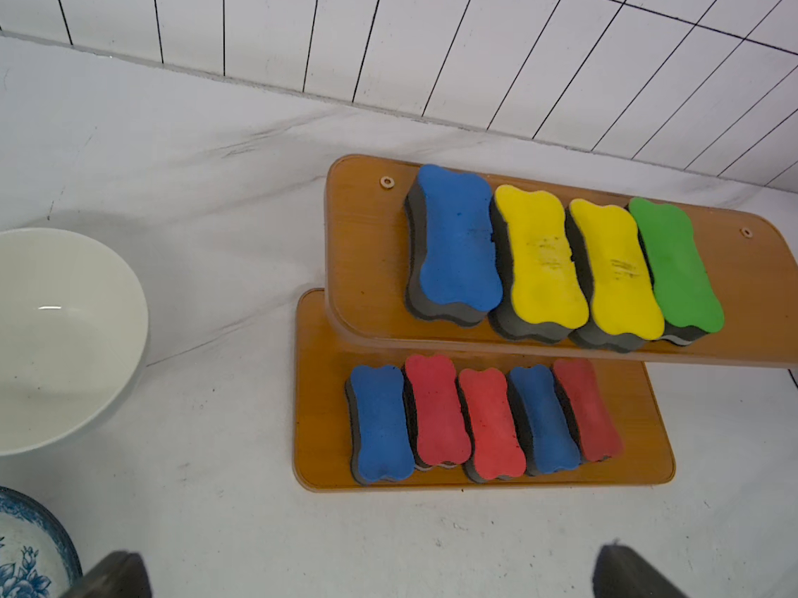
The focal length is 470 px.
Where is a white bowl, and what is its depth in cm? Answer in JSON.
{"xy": [10, 347], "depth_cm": 28.9}
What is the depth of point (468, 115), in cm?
50.7
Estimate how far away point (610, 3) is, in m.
0.418
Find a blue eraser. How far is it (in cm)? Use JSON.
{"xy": [382, 450], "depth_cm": 29.1}
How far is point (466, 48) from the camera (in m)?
0.447
